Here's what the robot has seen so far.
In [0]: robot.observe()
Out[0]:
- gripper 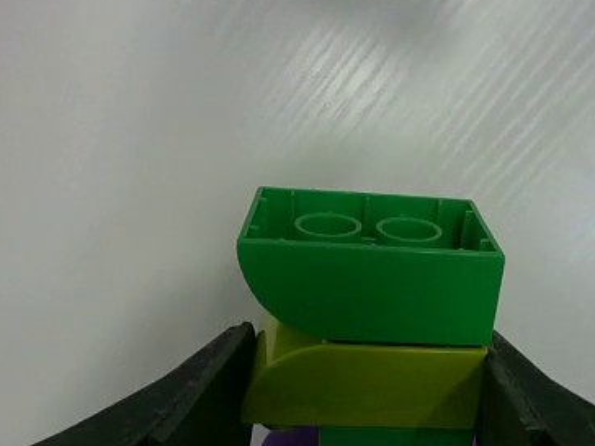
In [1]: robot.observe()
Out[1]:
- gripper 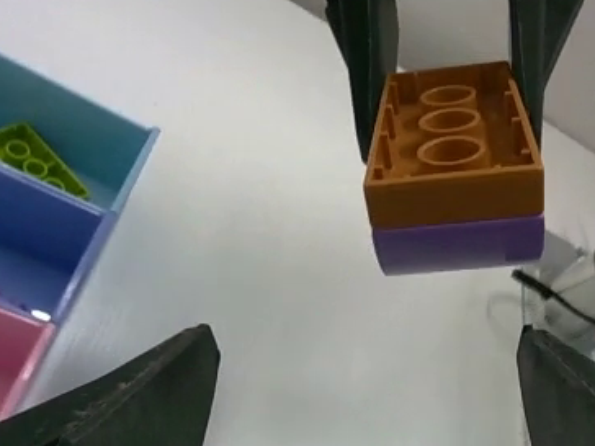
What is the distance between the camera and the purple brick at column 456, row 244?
115 mm
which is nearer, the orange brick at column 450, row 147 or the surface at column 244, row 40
the orange brick at column 450, row 147
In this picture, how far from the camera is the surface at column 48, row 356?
392 mm
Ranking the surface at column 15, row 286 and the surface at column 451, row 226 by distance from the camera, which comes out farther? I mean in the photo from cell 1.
the surface at column 15, row 286
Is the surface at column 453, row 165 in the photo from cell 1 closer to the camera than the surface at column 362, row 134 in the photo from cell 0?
yes
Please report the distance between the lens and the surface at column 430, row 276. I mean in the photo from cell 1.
568 mm
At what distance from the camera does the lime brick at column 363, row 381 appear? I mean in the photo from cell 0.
123 mm
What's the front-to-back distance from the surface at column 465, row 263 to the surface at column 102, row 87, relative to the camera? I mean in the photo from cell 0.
83 mm
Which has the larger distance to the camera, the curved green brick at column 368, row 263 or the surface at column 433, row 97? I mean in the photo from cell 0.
the surface at column 433, row 97
